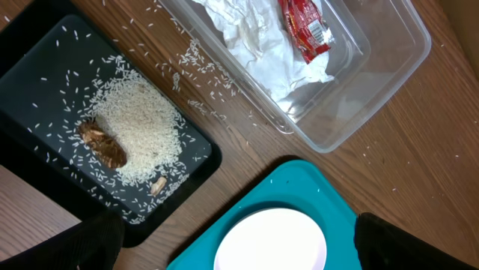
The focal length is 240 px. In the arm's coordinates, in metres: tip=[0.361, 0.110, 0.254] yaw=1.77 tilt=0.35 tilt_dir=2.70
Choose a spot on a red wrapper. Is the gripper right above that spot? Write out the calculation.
Red wrapper: at (308, 28)
Going straight down, the gripper lands at: (201, 129)
Error right in the image: about 0.138 m
Error up in the image: about 0.132 m
Image right, in the arm's axes = (cos(yaw), sin(yaw)) = (cos(1.77), sin(1.77)) = (-0.198, 0.980)
Image up, in the arm's axes = (-sin(yaw), cos(yaw)) = (-0.980, -0.198)
Move = error right * image right + error up * image up = 0.138 * (-0.198, 0.980) + 0.132 * (-0.980, -0.198) = (-0.157, 0.109) m
Target = tip + move = (0.361, 0.110) + (-0.157, 0.109) = (0.204, 0.219) m
Distance to move = sqrt((-0.157)^2 + 0.109^2) = 0.191 m
Lined up (within 0.02 m)? 0.191 >= 0.02, so no
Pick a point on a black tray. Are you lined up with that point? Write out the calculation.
Black tray: at (34, 60)
Going straight down, the gripper lands at: (201, 129)
Error right in the image: about -0.192 m
Error up in the image: about 0.085 m
Image right, in the arm's axes = (cos(yaw), sin(yaw)) = (cos(1.77), sin(1.77)) = (-0.198, 0.980)
Image up, in the arm's axes = (-sin(yaw), cos(yaw)) = (-0.980, -0.198)
Move = error right * image right + error up * image up = -0.192 * (-0.198, 0.980) + 0.085 * (-0.980, -0.198) = (-0.045, -0.205) m
Target = tip + move = (0.361, 0.110) + (-0.045, -0.205) = (0.316, -0.095) m
Distance to move = sqrt((-0.045)^2 + (-0.205)^2) = 0.210 m
Lined up (within 0.02 m)? 0.210 >= 0.02, so no
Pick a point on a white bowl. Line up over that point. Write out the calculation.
White bowl: at (275, 241)
Going straight down, the gripper lands at: (201, 129)
Error right in the image: about 0.114 m
Error up in the image: about -0.186 m
Image right, in the arm's axes = (cos(yaw), sin(yaw)) = (cos(1.77), sin(1.77)) = (-0.198, 0.980)
Image up, in the arm's axes = (-sin(yaw), cos(yaw)) = (-0.980, -0.198)
Move = error right * image right + error up * image up = 0.114 * (-0.198, 0.980) + (-0.186) * (-0.980, -0.198) = (0.160, 0.149) m
Target = tip + move = (0.361, 0.110) + (0.160, 0.149) = (0.521, 0.259) m
Distance to move = sqrt(0.160^2 + 0.149^2) = 0.219 m
Lined up before the move (within 0.02 m)? 0.219 >= 0.02, so no
